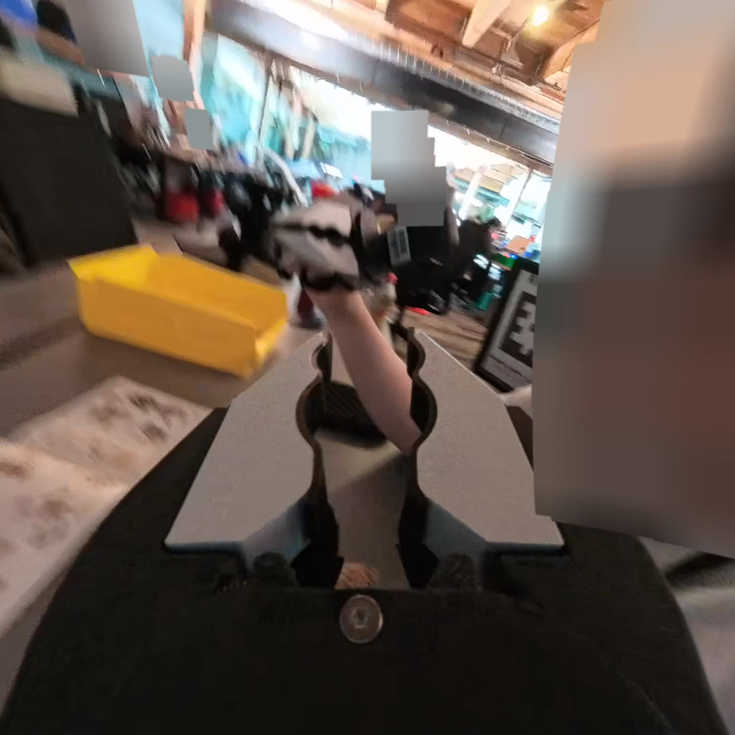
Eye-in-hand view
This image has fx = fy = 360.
Prompt: Tell me how far into the scene the point at (383, 57) sits, measured from the camera. (Unit: cm) No need to be exact.
Response: It's roughly 496 cm from the lens.

Prompt: Tell me which of the point at (65, 501) and the point at (117, 382) sits nearer to the lens.
Response: The point at (65, 501) is the nearer one.

Prompt: Camera-to-point at (70, 300) range? (Unit: cm) No need to be exact.
Response: The depth is 66 cm.

Prompt: Is the point at (419, 269) more remote from the camera than the point at (410, 520)? (Y/N)
Response: Y

